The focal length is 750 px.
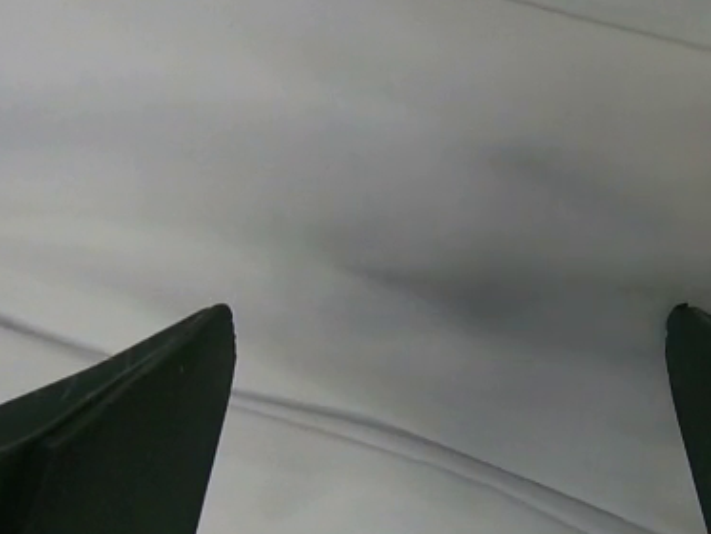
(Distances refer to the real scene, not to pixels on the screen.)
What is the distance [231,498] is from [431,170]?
0.12 metres

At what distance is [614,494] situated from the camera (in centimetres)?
16.9

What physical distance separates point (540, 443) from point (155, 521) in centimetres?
9.1

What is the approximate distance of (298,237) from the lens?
0.18 metres

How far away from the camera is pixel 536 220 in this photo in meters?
0.15

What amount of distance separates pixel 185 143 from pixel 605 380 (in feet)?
0.36

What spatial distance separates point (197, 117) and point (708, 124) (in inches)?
4.39

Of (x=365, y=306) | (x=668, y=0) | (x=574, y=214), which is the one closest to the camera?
(x=668, y=0)

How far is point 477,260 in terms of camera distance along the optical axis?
16.2 centimetres

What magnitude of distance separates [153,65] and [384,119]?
57 millimetres

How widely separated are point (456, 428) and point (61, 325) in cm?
11.5

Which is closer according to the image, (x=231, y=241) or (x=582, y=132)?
(x=582, y=132)

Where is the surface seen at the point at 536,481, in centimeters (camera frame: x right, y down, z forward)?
(4.3, 5.1, 17.6)

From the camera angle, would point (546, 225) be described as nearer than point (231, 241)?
Yes

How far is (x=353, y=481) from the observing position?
0.652 feet

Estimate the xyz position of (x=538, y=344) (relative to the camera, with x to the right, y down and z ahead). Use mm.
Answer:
(41, 17, 163)

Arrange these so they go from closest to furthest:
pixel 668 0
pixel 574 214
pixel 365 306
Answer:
pixel 668 0
pixel 574 214
pixel 365 306

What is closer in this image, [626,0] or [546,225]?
[626,0]

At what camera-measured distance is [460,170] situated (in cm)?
15.6

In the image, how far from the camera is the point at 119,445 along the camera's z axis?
105 mm

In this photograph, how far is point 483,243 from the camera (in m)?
0.16

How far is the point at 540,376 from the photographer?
165 millimetres

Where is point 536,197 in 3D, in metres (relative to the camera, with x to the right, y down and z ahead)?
(0.037, -0.014, 0.151)
